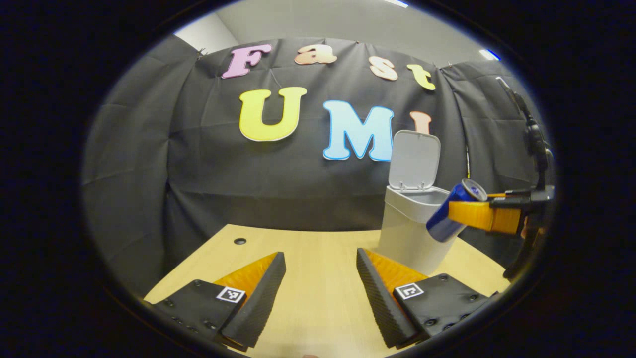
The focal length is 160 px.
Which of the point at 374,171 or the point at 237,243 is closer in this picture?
the point at 237,243

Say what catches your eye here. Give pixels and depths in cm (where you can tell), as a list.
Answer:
- dark stand (540, 161)
- white bin (407, 233): 33.8 cm
- blue pop can (443, 222)
- wooden table (318, 299): 33.0 cm

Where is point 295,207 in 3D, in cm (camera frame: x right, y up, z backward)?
(-10.4, -11.9, -73.1)

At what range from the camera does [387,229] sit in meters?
0.451

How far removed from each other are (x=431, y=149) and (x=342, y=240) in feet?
1.840

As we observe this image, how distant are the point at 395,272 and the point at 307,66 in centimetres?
91.0

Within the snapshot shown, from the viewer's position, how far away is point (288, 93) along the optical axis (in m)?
0.624

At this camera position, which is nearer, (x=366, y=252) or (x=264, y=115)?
(x=366, y=252)

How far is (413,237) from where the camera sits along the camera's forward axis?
0.315 meters

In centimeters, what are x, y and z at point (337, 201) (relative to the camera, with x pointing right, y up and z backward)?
(8.8, -8.9, -72.7)

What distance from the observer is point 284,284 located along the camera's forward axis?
38.2cm

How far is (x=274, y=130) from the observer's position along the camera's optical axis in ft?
2.161

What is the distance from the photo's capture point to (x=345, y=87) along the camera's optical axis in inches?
24.44

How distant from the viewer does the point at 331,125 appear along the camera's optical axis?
65.8 cm

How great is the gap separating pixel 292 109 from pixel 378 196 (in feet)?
2.010

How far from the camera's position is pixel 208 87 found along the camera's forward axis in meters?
0.591

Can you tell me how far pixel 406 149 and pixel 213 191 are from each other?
0.897m

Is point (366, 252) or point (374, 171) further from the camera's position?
point (374, 171)
